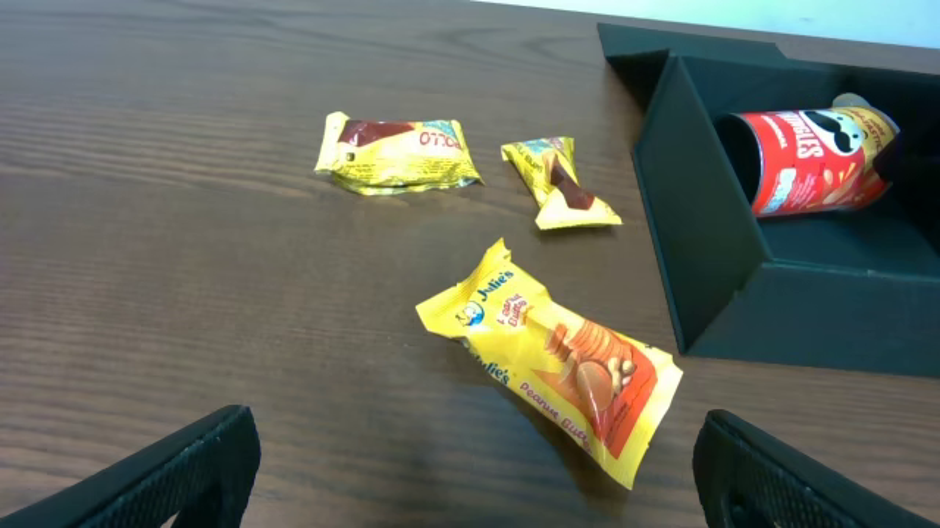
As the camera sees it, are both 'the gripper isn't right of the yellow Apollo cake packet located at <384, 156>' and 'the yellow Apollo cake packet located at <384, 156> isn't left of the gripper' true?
No
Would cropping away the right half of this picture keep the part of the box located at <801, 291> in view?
No
